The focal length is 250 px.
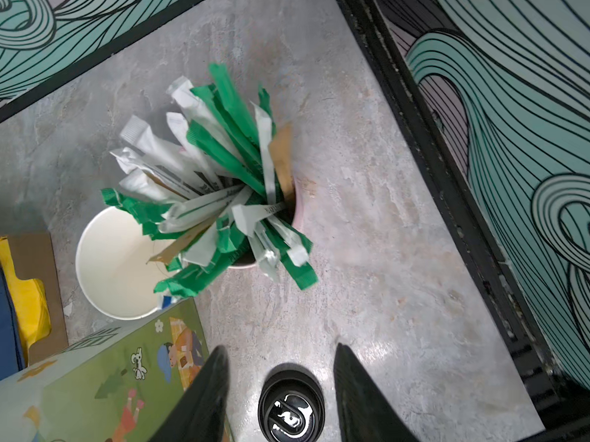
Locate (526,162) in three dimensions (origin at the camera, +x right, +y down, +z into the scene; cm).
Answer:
(26.1, -6.2, 30.0)

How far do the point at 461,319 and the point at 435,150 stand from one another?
9.01 inches

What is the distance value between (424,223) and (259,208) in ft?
0.88

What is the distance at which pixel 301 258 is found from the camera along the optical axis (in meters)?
0.15

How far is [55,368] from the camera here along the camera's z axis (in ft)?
0.63

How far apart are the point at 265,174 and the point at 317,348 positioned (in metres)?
0.25

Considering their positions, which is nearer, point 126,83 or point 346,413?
point 346,413

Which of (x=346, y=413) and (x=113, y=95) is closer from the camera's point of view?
(x=346, y=413)

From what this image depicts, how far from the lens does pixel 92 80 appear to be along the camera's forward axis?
14.81 inches

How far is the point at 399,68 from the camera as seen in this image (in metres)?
0.41

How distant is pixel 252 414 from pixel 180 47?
1.702 ft

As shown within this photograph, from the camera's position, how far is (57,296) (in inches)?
14.29

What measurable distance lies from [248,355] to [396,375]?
0.20m

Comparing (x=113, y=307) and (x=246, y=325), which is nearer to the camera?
(x=113, y=307)

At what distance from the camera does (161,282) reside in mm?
143

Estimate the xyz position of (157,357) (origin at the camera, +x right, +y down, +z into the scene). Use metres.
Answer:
(-0.146, 0.136, 0.260)

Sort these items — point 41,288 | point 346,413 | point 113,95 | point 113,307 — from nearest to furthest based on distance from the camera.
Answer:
1. point 346,413
2. point 113,307
3. point 41,288
4. point 113,95

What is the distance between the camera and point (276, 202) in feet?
0.73

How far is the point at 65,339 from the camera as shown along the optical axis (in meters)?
0.36

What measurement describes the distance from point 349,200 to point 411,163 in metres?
0.10

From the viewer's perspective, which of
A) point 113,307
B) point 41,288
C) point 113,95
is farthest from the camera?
point 113,95

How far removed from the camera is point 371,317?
35.2 centimetres

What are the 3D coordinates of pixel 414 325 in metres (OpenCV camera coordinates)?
(0.159, 0.132, 0.350)
